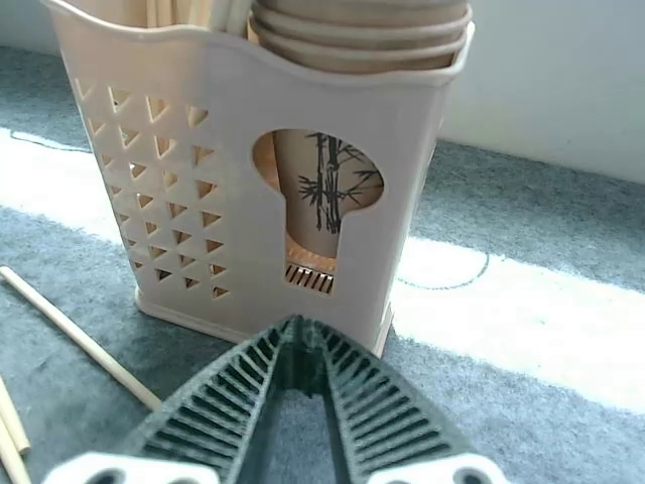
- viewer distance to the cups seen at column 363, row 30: 125 mm
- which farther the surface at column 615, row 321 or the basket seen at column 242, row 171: The surface at column 615, row 321
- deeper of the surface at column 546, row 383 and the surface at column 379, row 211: The surface at column 546, row 383
